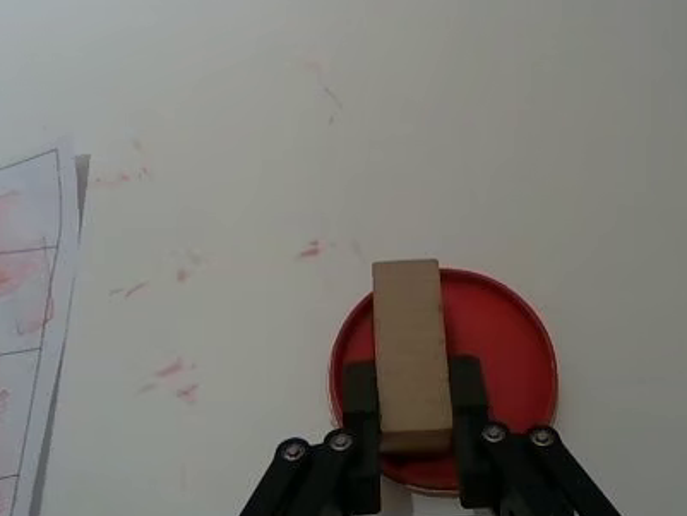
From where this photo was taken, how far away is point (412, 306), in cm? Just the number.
19.5
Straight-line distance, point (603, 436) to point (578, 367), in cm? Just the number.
2.3
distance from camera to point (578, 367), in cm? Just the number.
22.6
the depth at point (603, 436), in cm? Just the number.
21.6
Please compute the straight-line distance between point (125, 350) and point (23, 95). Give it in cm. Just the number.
13.4
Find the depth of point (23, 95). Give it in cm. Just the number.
29.7
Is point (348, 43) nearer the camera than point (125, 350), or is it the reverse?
point (125, 350)
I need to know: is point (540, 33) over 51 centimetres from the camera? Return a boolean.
False
